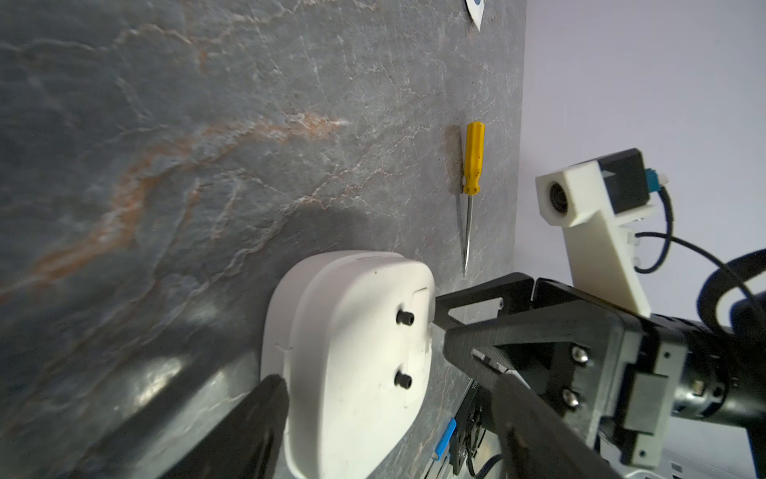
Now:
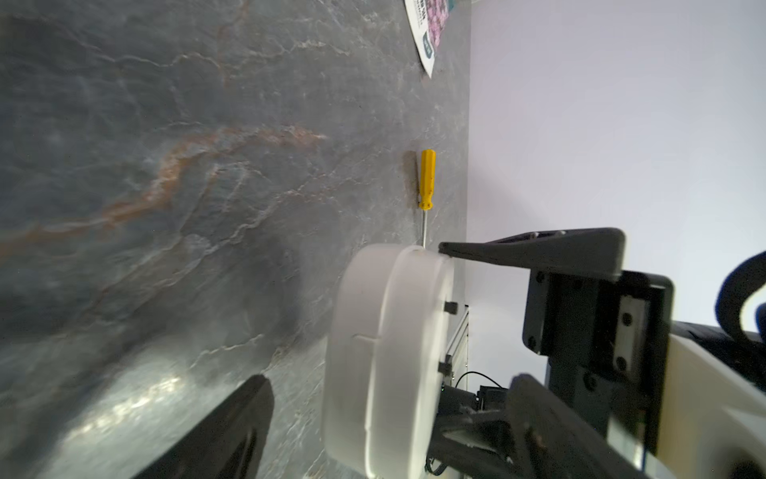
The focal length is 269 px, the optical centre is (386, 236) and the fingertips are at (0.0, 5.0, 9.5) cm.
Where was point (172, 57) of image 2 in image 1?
[113, 34]
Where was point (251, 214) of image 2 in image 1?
[251, 236]
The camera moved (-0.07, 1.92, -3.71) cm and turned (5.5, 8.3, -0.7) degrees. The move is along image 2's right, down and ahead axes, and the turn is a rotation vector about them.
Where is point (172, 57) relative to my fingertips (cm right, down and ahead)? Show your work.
In image 1: (113, 34)
Lens distortion: small
With the camera's turn undone = (113, 34) rotated by (-5.5, -8.3, 0.7) degrees = (48, 38)
Shift in x = 48 - 172 = -124 px
Pixels from centre = 48 - 386 = -338 px
Depth = (focal length × move right - pixels from centre × move ahead) / shift = (269 × (-0.07) - (-338) × (-3.71)) / (-124) = (-18.83 - 1253.98) / (-124) = -1272.81 / (-124) = 10.3 cm
Right of the camera ≈ -8.2 cm
Down from the camera ≈ -6.5 cm
Offset = (right, down, depth) - fingertips = (-8.2, -6.5, 10.3) - (0.0, 5.0, 9.5) = (-8.2, -11.5, 0.8) cm
Between the fingers? no
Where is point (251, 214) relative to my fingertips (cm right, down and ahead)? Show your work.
In image 1: (251, 236)
Lens distortion: small
With the camera's turn undone = (251, 236) rotated by (-5.5, -8.3, 0.7) degrees = (197, 261)
Shift in x = 197 - 251 = -54 px
Pixels from centre = 197 - 386 = -189 px
Depth = (focal length × move right - pixels from centre × move ahead) / shift = (269 × (-0.07) - (-189) × (-3.71)) / (-54) = (-18.83 - 701.19) / (-54) = -720.02 / (-54) = 13.3 cm
Right of the camera = (x - centre x) × depth / focal length = (251 - 386) × 13.3 / 269 = -6.7 cm
Down from the camera = (y - centre y) × depth / focal length = (214 - 236) × 13.3 / 269 = -1.1 cm
Offset = (right, down, depth) - fingertips = (-6.7, -1.1, 13.3) - (0.0, 5.0, 9.5) = (-6.7, -6.1, 3.8) cm
Between the fingers? no
